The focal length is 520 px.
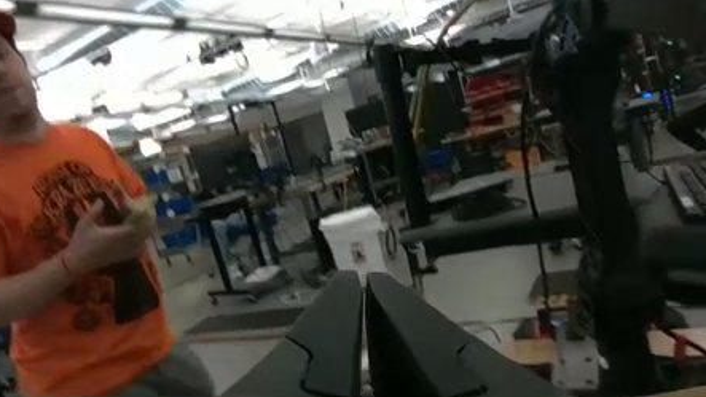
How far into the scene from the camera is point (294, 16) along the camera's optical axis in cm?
503.0

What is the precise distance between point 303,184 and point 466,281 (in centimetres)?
206.3

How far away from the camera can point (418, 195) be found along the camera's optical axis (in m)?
1.117

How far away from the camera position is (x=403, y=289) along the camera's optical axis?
96 mm

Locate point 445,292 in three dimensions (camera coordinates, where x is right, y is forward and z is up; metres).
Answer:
(0.612, 3.519, -0.632)

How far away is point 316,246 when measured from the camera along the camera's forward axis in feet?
15.209

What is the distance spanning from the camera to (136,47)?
4.917 meters

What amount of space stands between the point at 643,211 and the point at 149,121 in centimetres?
505.1

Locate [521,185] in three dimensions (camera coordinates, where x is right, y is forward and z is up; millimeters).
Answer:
(377, 1192, 29)

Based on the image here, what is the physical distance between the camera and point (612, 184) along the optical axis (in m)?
0.558

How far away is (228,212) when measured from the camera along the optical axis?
4.579 m

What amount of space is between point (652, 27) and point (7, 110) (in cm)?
102.0

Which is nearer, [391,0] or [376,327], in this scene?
[376,327]

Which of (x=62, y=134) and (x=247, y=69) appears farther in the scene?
(x=247, y=69)

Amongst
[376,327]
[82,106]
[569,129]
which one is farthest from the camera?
[82,106]

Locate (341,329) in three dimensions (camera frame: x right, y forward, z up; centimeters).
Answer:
(-0.2, 7.6, -1.9)

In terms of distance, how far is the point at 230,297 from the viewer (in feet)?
15.402

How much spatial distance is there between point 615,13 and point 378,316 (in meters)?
0.448

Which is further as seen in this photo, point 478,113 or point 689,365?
point 478,113

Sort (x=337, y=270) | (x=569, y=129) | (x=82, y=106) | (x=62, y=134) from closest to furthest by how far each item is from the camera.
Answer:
(x=569, y=129) < (x=62, y=134) < (x=337, y=270) < (x=82, y=106)

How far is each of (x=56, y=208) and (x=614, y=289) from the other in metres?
0.930

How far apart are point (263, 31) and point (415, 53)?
4.119 meters

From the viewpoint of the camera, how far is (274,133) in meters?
5.403
